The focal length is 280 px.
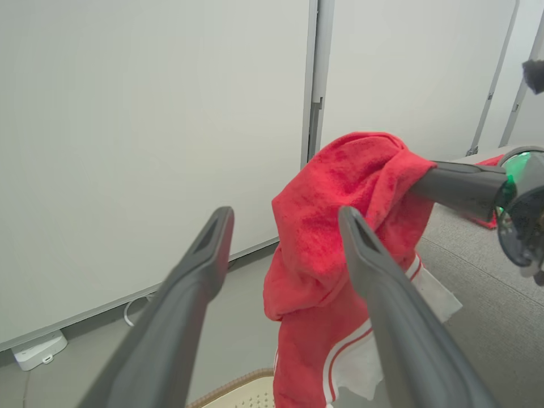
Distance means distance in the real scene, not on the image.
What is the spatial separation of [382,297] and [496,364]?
446 mm

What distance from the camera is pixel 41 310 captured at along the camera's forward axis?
1.953 feet

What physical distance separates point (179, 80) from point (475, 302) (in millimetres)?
636

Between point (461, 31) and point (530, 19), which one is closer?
point (461, 31)

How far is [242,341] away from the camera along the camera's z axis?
0.660 metres

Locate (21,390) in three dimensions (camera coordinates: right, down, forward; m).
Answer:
(-0.501, 0.375, 0.569)

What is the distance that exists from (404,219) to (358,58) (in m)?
0.747

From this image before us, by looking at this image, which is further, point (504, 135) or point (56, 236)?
point (504, 135)

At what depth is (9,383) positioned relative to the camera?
581 mm

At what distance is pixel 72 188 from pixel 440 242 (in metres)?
0.659

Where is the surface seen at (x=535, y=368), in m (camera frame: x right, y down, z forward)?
(0.328, 0.207, 0.310)

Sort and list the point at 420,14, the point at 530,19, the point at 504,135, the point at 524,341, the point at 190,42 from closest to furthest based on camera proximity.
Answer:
the point at 524,341
the point at 190,42
the point at 420,14
the point at 530,19
the point at 504,135

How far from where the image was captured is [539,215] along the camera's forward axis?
10.9 centimetres

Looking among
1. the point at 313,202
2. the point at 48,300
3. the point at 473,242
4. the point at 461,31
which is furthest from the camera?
the point at 461,31

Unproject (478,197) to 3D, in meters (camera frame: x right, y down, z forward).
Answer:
(0.105, -0.003, 0.132)

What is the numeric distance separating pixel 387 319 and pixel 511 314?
16.27 inches

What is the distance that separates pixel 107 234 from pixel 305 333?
1.813 feet

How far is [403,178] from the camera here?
5.91 inches

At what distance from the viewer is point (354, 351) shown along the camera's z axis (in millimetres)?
209

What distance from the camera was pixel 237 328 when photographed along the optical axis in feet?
2.273

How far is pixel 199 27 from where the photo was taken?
20.94 inches

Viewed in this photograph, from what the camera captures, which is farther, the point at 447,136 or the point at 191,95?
the point at 447,136

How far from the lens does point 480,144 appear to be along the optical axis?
1.330 metres
